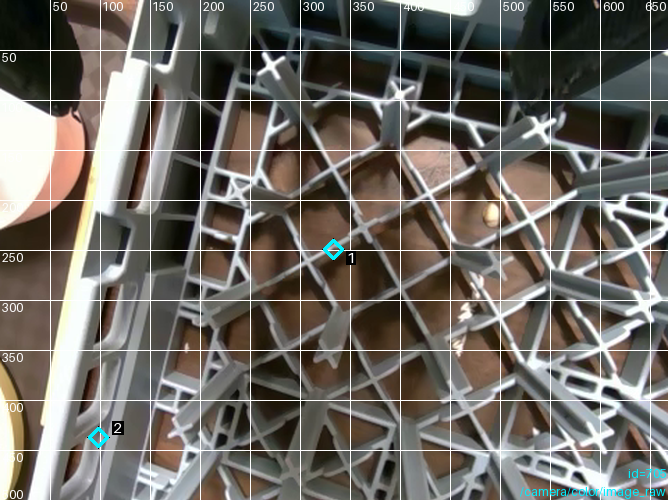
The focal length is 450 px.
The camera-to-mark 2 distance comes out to 0.223 m.
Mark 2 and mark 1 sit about 0.160 m from each other.
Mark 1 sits 0.263 m from the camera.
